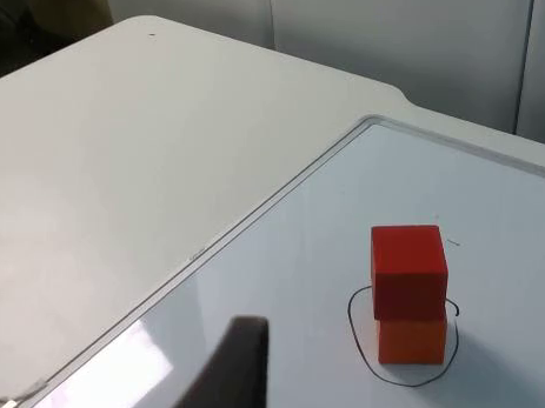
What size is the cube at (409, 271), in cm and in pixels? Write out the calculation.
Physical size ≈ 6.8 cm
Edge pixels: (409, 226), (409, 320)
Size in pixels = 320 - 226 = 94 px
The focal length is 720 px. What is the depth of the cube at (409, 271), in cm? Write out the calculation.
Depth = focal length * physical size / size in pixels = 720 * 6.8 / 94 = 52.1 cm
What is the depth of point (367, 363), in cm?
55.6
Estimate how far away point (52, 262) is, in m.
0.683
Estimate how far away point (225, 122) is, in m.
0.874
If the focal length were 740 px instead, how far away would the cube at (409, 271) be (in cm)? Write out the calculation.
Depth = focal length * physical size / size in pixels = 740 * 6.8 / 94 = 53.5 cm
